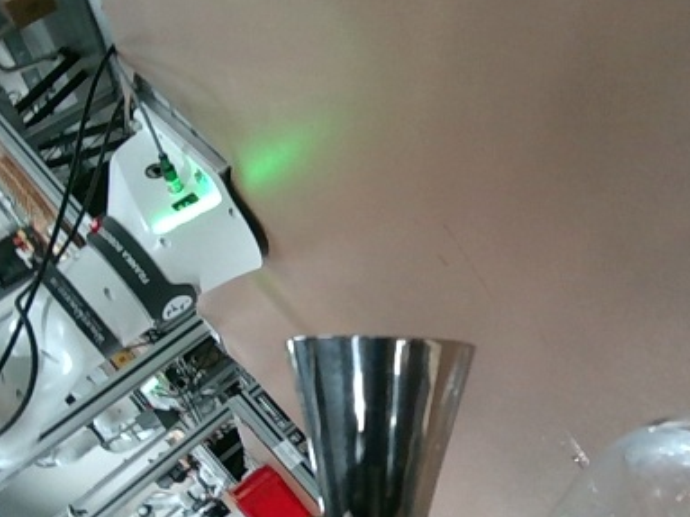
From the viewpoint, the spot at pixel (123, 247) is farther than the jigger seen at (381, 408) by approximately 24.3 inches.
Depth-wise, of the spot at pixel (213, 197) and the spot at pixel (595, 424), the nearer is the spot at pixel (595, 424).
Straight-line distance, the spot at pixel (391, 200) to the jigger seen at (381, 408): 14.8 inches.
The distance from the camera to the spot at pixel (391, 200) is 19.9 inches.
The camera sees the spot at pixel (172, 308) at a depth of 30.7 inches.
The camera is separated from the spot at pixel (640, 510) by 6.4 inches.
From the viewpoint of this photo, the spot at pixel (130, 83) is 32.6 inches away.
